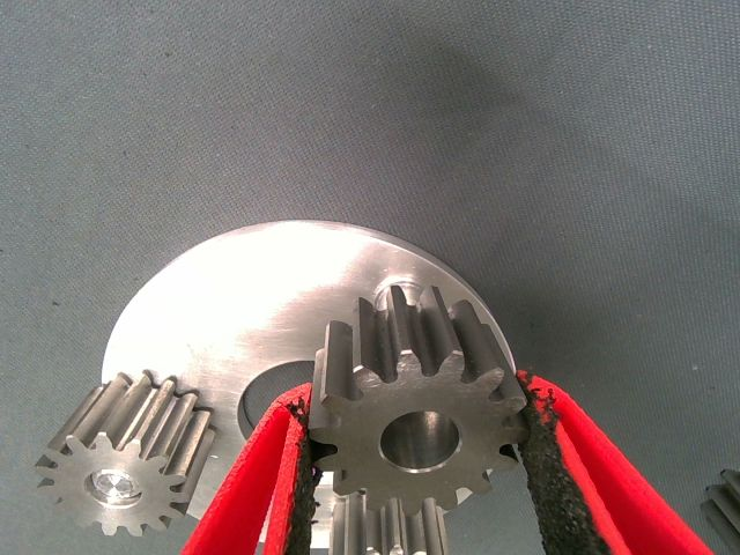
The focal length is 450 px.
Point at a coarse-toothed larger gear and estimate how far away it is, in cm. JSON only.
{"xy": [417, 404], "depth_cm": 7.8}
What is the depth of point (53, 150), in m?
0.116
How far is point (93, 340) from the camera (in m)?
0.141
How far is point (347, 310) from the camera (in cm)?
13.2
